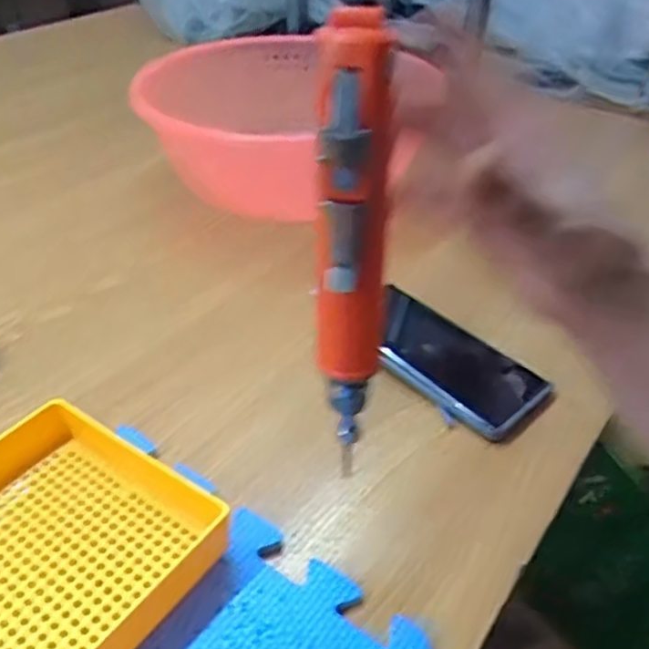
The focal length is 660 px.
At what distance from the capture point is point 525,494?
0.43 meters

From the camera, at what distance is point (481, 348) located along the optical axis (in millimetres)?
528

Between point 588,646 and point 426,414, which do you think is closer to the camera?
point 426,414

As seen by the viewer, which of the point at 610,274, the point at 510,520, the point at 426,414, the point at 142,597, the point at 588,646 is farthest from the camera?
the point at 588,646

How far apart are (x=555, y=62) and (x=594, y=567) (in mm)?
808

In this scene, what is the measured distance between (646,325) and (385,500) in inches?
7.84

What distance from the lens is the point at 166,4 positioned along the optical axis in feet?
4.00

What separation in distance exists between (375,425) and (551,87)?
38.79 inches

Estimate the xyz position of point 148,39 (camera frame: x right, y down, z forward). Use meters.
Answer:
(-0.359, -0.580, 1.353)

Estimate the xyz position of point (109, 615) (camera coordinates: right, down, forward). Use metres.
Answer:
(-0.109, 0.148, 0.336)

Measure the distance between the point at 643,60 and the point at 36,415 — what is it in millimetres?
1186

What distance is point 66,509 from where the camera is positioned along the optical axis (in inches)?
15.21

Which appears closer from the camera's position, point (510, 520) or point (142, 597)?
point (142, 597)

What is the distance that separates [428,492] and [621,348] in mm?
174

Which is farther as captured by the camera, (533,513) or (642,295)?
(533,513)

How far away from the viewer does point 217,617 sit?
345mm

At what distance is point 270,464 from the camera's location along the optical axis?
44.8cm

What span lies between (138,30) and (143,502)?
1.22 m

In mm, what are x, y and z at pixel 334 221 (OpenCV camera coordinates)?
(4, -42, 273)

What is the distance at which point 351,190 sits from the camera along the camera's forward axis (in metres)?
0.27

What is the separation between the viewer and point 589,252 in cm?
26.7

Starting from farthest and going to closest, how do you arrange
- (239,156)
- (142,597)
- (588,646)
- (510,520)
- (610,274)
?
(588,646)
(239,156)
(510,520)
(142,597)
(610,274)

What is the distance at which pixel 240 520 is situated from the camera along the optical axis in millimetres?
391
